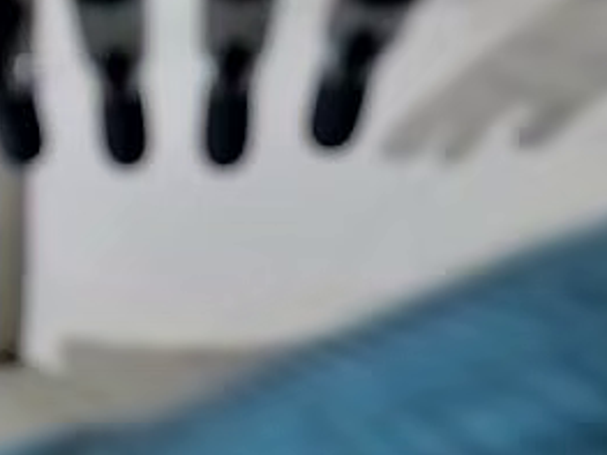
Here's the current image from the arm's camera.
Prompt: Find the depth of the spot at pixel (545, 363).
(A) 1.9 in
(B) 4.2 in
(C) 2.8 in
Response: C

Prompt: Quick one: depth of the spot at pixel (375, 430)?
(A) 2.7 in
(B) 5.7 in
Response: A

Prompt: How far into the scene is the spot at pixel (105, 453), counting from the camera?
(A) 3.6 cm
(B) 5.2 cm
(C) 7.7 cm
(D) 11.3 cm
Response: C

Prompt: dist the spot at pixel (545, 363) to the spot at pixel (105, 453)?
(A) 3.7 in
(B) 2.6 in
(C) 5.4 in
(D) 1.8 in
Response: D

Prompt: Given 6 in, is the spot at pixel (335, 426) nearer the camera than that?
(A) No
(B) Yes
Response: B

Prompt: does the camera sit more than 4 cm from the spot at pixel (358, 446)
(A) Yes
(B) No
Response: A

